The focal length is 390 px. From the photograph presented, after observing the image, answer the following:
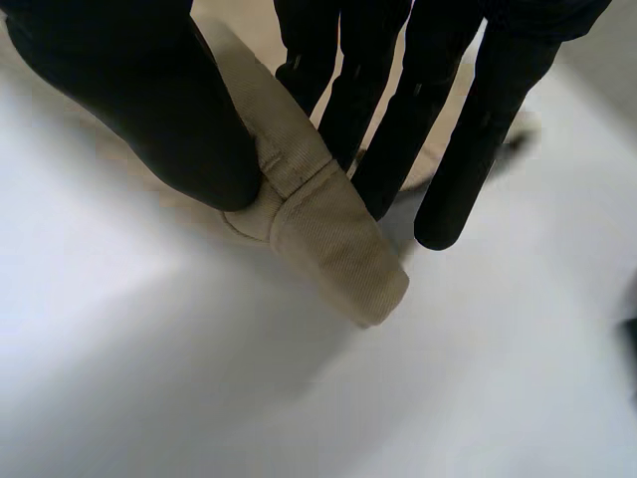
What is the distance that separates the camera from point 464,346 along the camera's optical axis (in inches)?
9.82

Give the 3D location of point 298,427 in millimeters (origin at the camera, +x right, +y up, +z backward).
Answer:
(-8, -93, -189)

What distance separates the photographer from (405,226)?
279 millimetres

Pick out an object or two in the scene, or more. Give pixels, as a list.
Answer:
- folded hem (328, 229)

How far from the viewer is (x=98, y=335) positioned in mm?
176

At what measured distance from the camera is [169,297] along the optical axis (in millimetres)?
193

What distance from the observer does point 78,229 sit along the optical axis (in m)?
0.192

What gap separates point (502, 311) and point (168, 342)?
0.728 feet

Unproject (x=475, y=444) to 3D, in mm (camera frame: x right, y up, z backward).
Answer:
(91, -119, -221)

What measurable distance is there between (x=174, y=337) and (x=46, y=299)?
5.9 centimetres

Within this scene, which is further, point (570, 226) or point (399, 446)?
point (570, 226)

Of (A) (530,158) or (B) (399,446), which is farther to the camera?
(A) (530,158)

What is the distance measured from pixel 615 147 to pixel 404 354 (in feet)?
1.647

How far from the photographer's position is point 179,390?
178 mm

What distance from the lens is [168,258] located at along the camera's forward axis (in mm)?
200

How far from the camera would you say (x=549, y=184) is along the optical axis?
15.45 inches

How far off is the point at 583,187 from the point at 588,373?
22.5 cm

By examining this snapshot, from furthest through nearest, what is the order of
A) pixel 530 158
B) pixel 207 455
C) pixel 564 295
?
1. pixel 530 158
2. pixel 564 295
3. pixel 207 455
